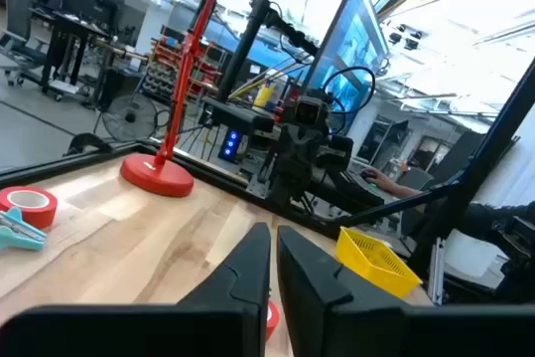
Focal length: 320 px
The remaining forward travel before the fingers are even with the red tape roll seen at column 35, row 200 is 26.3 cm.
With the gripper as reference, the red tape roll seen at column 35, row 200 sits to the left.
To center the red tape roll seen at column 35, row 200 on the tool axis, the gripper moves 26.7 cm to the left and 9.9 cm down.
